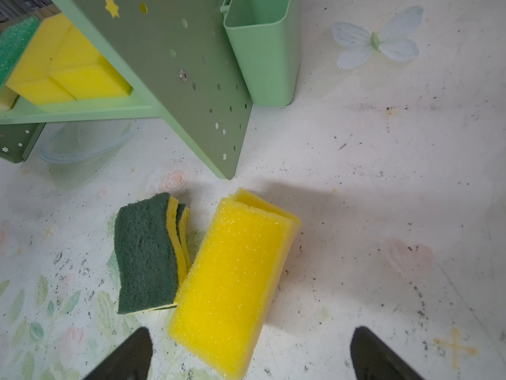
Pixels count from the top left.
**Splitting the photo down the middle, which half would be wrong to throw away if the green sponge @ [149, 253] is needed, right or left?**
left

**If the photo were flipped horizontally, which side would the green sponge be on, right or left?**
right

